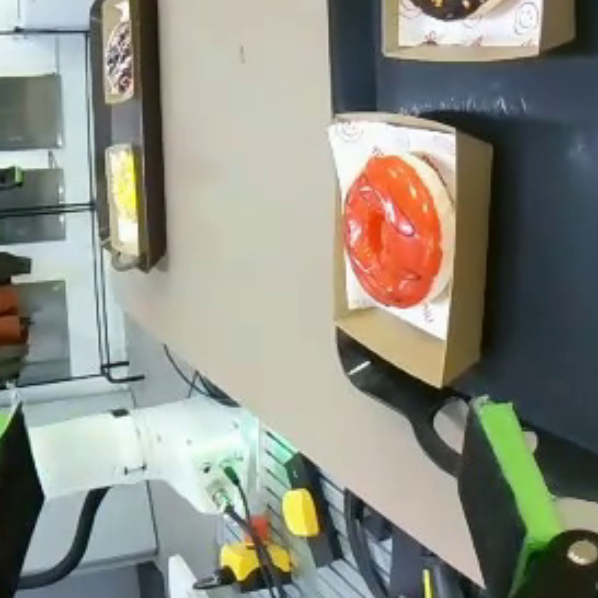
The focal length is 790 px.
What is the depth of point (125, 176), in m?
1.030
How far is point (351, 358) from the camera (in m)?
0.537
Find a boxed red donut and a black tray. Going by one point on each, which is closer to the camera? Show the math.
Boxed red donut: pixel (410, 176), depth: about 44.2 cm
Black tray: pixel (585, 121), depth: about 35.6 cm
Depths: 35.6 < 44.2
Answer: black tray
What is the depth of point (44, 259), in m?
4.472
